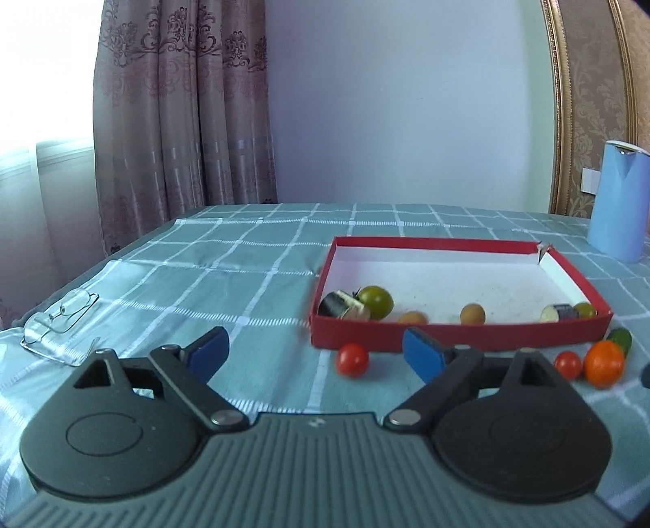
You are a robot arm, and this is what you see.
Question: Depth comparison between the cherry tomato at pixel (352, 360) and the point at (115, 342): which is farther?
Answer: the point at (115, 342)

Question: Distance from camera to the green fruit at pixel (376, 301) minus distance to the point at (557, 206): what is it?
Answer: -565 mm

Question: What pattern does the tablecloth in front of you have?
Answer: White checked lines

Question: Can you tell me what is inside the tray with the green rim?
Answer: The tray's rim is red, not green, and it holds several small fruit- or vegetable-like items.

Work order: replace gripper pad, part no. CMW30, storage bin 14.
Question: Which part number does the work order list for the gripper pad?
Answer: The work order lists part number CMW30.

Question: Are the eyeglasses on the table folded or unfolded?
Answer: Unfolded

